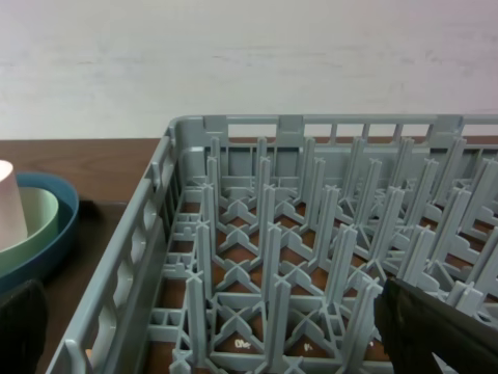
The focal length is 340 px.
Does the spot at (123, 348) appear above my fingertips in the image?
no
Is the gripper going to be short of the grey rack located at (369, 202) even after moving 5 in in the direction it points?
yes
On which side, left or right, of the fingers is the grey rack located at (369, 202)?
right
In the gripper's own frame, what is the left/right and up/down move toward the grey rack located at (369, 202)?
6.7 in right / 3.6 in down
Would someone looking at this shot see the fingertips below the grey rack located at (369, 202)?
yes
